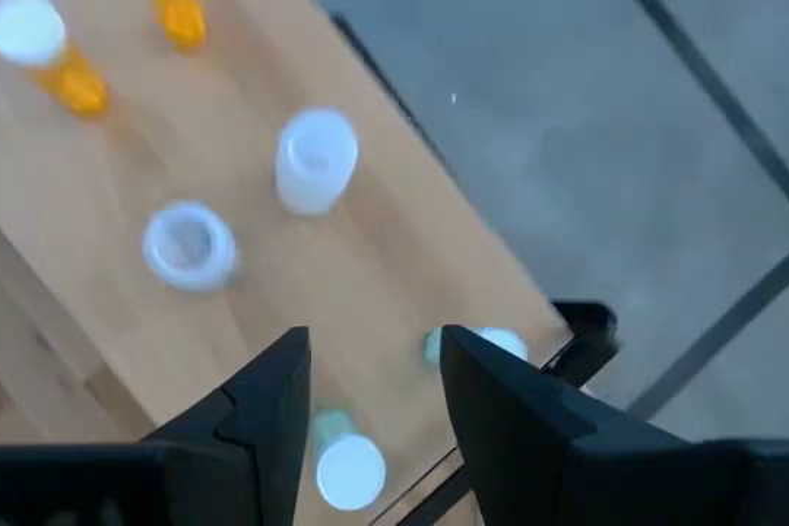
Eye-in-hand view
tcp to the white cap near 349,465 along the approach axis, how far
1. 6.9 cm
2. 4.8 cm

2

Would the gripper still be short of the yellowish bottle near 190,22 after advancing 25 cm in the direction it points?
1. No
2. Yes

1

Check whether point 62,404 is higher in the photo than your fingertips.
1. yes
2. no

2

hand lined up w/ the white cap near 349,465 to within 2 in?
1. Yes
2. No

2

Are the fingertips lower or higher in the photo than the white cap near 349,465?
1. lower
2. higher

2

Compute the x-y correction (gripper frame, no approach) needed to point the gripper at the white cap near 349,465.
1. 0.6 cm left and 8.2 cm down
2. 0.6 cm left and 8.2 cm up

1

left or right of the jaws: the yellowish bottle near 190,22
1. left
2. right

1

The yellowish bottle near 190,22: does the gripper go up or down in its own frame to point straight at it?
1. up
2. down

1

